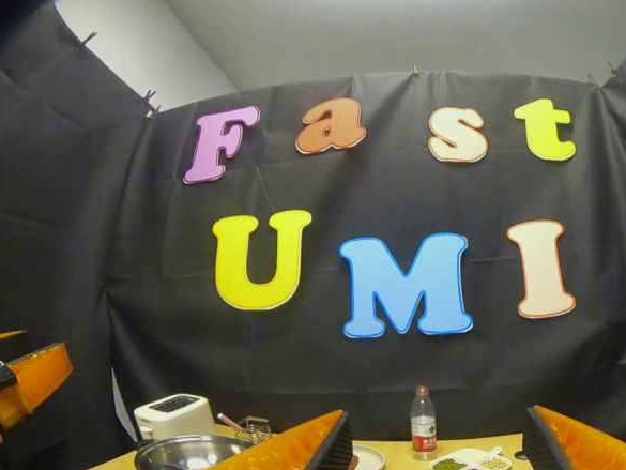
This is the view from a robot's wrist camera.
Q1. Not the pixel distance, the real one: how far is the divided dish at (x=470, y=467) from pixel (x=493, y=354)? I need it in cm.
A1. 35

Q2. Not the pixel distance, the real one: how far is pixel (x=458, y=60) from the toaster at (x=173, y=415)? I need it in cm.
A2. 272

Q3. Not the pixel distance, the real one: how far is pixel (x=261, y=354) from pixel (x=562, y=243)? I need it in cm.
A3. 94

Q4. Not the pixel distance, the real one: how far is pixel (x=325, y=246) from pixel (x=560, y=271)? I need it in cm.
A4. 66

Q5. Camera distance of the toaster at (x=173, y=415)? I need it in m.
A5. 0.68

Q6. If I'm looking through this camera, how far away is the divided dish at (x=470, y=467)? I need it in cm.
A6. 52

